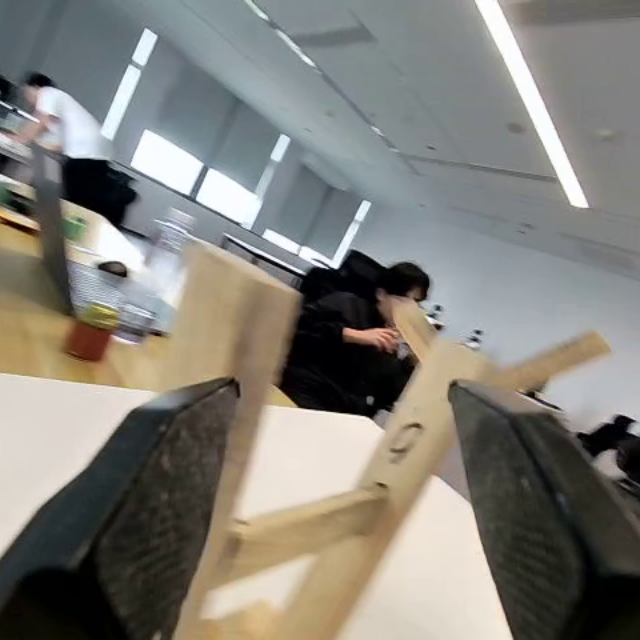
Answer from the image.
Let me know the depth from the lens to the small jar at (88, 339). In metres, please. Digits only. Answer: 0.51
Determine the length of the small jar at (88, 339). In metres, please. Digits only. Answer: 0.07
